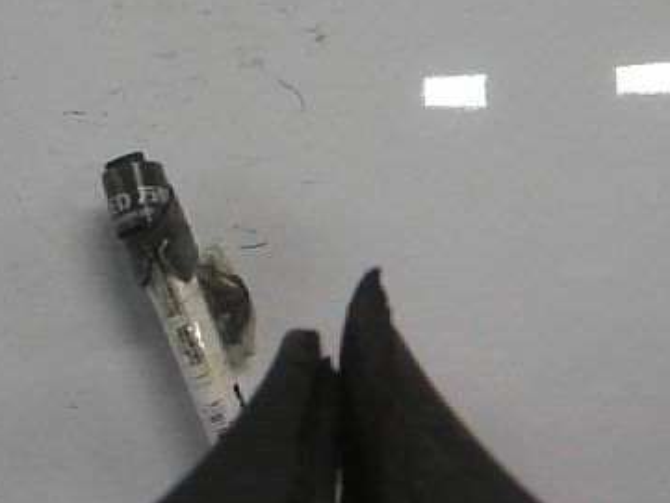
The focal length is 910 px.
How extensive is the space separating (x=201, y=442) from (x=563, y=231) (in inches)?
5.56

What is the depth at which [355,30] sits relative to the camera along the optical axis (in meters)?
0.304

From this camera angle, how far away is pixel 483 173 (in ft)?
1.004

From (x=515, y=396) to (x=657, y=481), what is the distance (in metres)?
0.055

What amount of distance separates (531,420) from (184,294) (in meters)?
0.125

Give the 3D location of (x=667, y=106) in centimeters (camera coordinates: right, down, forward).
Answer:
(11.2, -4.9, 30.3)

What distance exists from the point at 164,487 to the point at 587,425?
144 millimetres

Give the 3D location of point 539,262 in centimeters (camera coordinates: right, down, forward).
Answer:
(6.9, 0.4, 30.7)

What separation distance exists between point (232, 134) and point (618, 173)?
131 mm

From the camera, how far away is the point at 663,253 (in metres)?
0.306

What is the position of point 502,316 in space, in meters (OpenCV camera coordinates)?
(0.056, 0.022, 0.309)

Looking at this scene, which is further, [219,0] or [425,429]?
[219,0]

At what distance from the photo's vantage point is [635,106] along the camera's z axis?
303 millimetres

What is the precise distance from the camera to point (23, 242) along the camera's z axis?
311 mm

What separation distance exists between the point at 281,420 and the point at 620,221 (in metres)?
0.232

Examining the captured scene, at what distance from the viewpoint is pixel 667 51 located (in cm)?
30.1

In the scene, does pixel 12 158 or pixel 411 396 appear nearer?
pixel 411 396

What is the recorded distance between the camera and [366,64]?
30.4 cm

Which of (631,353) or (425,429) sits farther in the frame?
(631,353)

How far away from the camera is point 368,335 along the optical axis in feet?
0.374

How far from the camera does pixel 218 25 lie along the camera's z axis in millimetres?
305
